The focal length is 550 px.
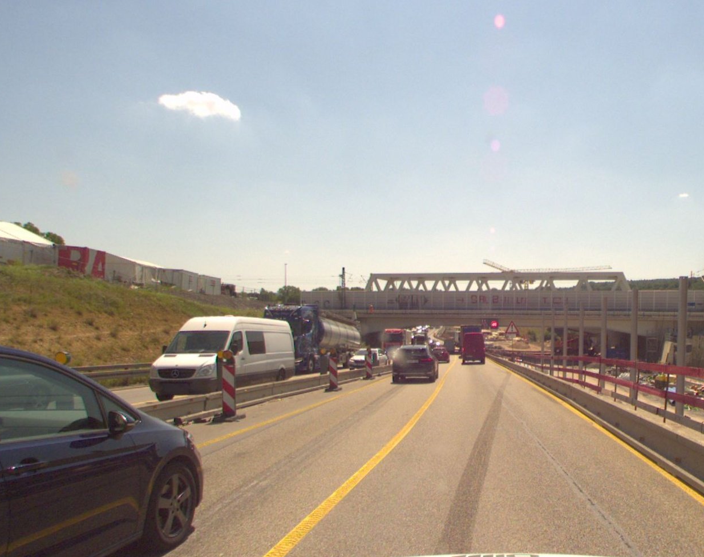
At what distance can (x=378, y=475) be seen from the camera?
6.44m

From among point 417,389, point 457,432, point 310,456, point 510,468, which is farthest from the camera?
point 417,389

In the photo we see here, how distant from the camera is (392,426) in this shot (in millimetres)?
10509

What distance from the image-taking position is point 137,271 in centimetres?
6811

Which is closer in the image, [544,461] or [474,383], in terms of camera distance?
[544,461]

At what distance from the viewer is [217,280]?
84.4 metres

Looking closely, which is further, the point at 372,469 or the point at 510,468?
the point at 372,469

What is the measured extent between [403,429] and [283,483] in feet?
13.1

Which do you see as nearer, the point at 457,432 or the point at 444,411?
the point at 457,432

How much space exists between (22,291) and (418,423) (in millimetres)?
28945

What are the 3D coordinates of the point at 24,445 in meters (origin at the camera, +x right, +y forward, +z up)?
(-1.67, 3.37, -0.90)

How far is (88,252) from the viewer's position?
51338 mm

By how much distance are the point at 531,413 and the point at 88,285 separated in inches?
1357

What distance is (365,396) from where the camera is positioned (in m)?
17.5

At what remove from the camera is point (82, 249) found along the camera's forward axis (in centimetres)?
5059

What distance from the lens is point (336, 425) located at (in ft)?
35.7

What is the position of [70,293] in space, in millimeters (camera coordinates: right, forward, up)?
(-15473, 36846, -1113)

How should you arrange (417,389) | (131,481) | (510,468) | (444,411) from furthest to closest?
(417,389)
(444,411)
(510,468)
(131,481)

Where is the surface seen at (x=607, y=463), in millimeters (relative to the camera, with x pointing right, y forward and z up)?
(3220, 6319, -2291)

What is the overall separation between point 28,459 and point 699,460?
5617 millimetres

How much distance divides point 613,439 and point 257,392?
10.6 meters

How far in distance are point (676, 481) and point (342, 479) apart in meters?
3.75

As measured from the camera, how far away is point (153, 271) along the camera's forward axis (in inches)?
2829
